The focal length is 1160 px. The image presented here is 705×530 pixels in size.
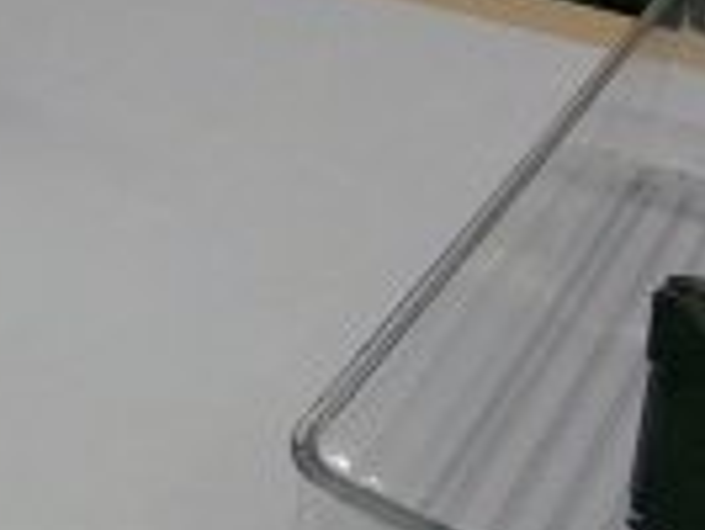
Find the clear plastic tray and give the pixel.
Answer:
(548,416)

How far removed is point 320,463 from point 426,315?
0.042 metres

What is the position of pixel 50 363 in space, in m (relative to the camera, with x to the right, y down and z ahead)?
(-0.076, 0.025, 0.283)

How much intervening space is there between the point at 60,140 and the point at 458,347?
0.632ft

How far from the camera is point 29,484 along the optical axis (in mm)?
248

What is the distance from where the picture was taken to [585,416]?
0.293 meters

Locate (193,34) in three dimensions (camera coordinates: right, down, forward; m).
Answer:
(-0.063, -0.091, 0.452)

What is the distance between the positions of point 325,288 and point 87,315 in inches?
2.62

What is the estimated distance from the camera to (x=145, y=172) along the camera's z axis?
36.3cm

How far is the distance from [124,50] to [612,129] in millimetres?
201

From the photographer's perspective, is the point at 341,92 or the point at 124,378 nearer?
the point at 124,378

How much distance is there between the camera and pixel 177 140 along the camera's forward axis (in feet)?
1.255

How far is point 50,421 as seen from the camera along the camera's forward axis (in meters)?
0.266

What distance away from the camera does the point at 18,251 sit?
1.051ft

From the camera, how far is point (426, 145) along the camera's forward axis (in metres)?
0.398

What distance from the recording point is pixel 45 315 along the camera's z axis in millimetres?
298
